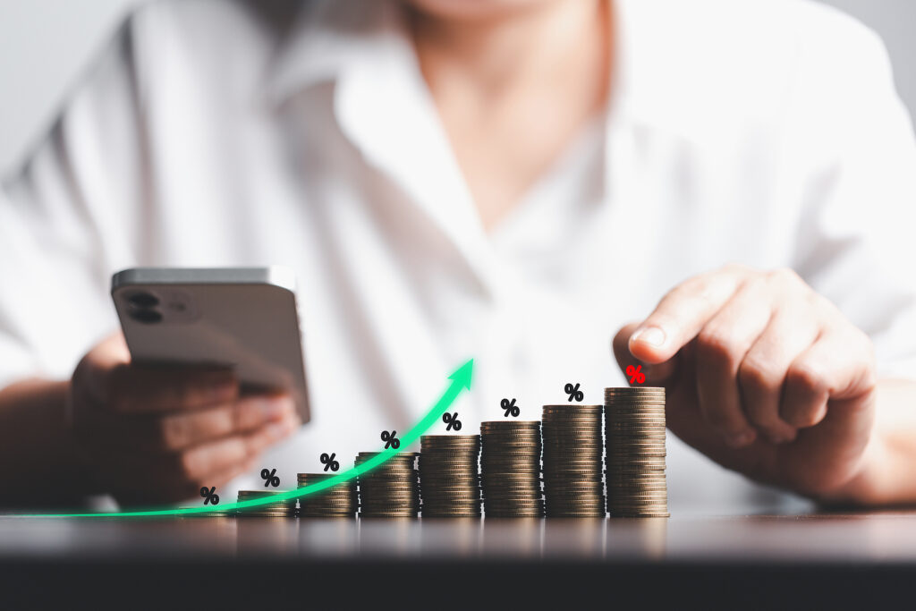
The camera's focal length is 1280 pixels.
Input: Does the coin stack near (636, 452) appear deeper in the image than the point at (139, 391)?
Output: no
Input: How far away from the viewer does the smartphone near (216, 323) sit? No need to be exact. Use a full sentence.
Output: Judging by eye, the smartphone near (216, 323) is 500 mm from the camera.
Input: what is distance of the point at (239, 301) to the camera
No need to be exact. Use a full sentence.
Output: From the viewpoint of this photo, the point at (239, 301) is 486 mm away.
Input: If I'm looking through this camera, how far away is the point at (818, 454)? No need to be exact. Use a full sentence.
Output: The estimated depth of the point at (818, 454) from the camera is 543 mm.
